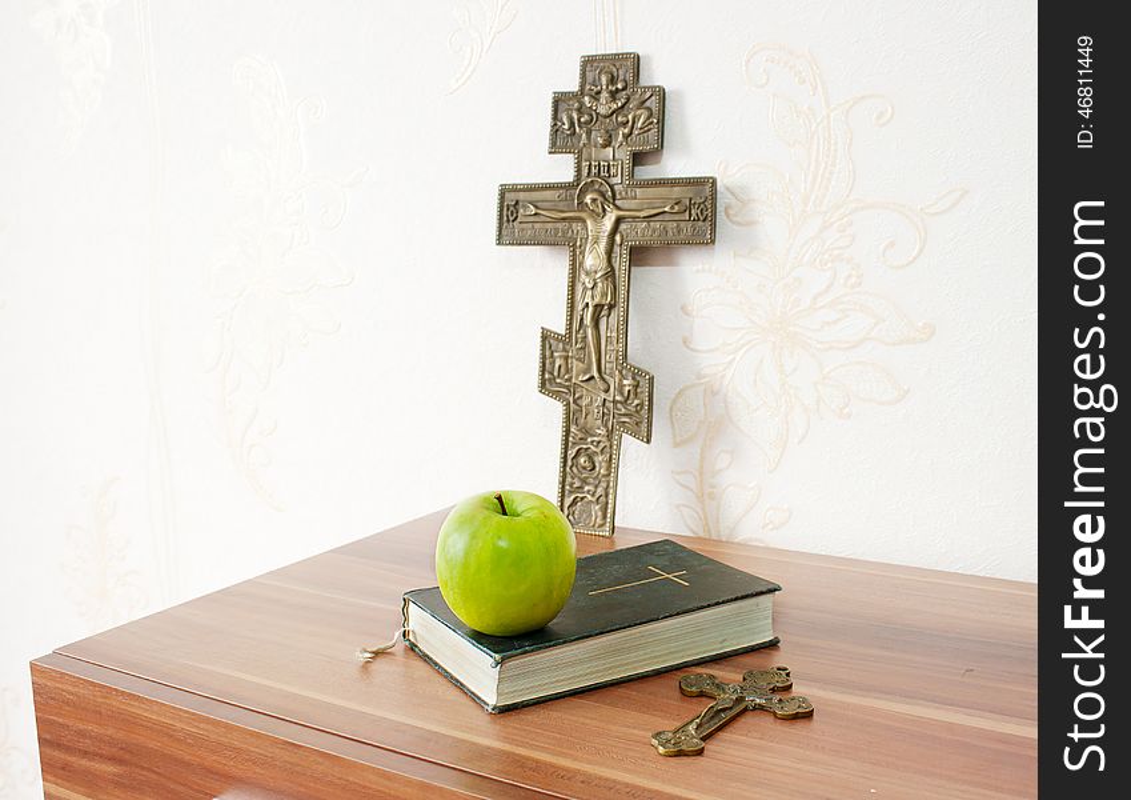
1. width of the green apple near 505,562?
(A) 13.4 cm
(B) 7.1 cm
B
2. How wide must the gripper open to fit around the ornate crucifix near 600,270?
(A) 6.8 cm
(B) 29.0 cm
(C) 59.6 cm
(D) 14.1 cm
D
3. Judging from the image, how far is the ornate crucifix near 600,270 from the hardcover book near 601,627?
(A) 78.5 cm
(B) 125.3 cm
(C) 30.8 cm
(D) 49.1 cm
C
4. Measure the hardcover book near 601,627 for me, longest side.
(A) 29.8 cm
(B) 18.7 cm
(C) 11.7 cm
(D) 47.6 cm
B
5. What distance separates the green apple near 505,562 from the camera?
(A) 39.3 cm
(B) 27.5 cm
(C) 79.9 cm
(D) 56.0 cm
C
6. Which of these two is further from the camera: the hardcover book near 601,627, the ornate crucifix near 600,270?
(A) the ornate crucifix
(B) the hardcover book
A
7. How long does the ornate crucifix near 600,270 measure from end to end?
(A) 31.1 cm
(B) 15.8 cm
A
